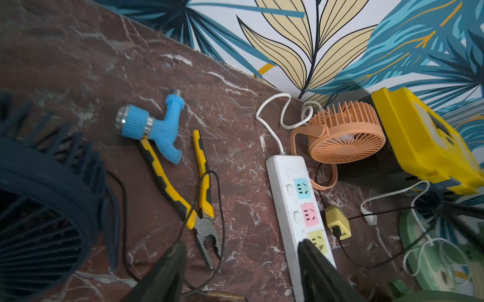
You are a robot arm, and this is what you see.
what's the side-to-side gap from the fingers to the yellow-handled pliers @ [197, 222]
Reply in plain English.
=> Close to 5.5 centimeters to the left.
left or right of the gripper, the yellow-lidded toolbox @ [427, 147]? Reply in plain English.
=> It's right for the yellow-lidded toolbox @ [427, 147].
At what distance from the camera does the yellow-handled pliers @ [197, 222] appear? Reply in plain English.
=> Roughly 21.4 centimeters.
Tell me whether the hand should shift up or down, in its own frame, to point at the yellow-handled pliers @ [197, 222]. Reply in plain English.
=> Shift down.
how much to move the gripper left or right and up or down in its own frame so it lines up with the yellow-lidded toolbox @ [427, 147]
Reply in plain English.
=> The gripper should go 31.5 centimeters to the right and 3.6 centimeters down.
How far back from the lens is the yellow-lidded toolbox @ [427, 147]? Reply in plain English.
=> I'd estimate 28.5 centimeters.
